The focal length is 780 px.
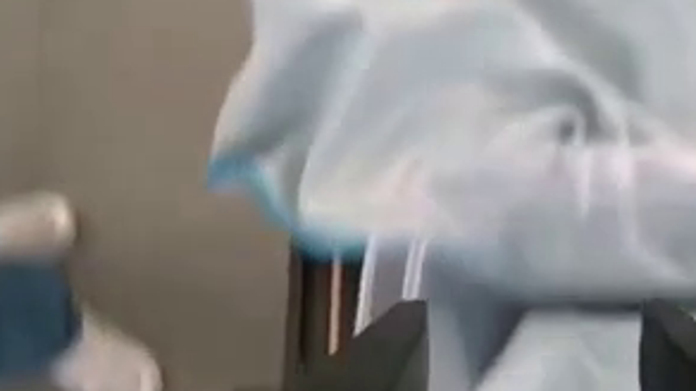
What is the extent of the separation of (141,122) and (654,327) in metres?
1.323

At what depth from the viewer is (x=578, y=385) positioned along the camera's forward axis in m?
0.223

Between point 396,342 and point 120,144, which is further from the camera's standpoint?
point 120,144

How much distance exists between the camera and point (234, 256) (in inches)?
49.08

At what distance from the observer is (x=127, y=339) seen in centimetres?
124.4

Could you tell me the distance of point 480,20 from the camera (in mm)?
258

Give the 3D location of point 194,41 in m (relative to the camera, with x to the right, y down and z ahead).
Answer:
(-0.255, -0.262, 1.370)

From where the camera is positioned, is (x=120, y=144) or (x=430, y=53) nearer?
(x=430, y=53)

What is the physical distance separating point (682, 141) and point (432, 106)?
0.318 feet

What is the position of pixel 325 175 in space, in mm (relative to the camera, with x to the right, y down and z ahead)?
(-6, -6, 253)

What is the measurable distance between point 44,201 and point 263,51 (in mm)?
1189

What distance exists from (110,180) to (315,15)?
3.813ft

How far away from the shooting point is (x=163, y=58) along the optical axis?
1.378 meters

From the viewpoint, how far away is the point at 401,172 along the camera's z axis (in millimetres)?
249

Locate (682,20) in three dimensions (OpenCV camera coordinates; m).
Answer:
(0.121, -0.064, 0.264)

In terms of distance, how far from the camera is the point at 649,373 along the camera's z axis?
96mm

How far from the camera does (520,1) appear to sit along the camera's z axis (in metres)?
0.276

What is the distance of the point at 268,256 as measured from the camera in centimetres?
123.2

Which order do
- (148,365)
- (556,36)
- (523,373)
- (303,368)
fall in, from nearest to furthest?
1. (523,373)
2. (556,36)
3. (303,368)
4. (148,365)

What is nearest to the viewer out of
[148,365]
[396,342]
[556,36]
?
[396,342]

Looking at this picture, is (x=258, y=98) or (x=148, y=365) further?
(x=148, y=365)

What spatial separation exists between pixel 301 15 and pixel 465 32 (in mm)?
55

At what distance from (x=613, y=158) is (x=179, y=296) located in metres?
1.134
